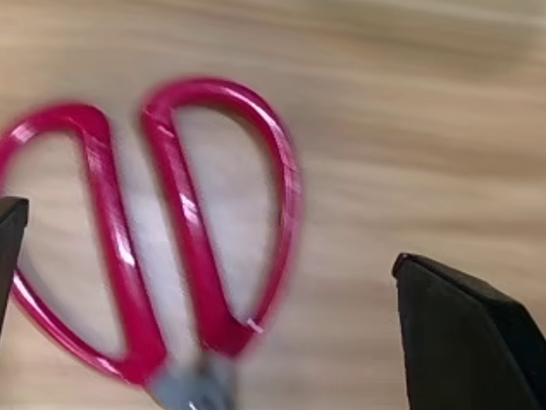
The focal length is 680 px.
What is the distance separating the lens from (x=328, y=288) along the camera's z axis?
0.700ft

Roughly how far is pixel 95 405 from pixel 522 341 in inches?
5.22

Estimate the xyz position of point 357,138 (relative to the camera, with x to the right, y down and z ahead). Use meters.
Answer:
(0.026, -0.021, 0.226)

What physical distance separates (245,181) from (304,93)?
3.6 cm

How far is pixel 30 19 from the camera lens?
207mm

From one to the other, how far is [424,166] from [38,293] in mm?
129

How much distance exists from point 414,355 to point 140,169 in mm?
114

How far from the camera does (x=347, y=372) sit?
21.0cm

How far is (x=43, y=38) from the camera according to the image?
0.207 metres

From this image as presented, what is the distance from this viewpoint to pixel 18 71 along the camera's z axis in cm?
20.3

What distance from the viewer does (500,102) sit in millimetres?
241

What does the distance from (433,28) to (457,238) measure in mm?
72

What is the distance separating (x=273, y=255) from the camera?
8.30 inches

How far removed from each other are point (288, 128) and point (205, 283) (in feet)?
0.188

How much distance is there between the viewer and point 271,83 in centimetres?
22.2

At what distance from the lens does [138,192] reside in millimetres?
204

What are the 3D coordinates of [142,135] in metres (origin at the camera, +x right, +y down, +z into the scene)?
(-0.041, -0.022, 0.208)

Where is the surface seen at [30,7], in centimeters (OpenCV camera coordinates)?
(-7.7, -6.2, 20.7)
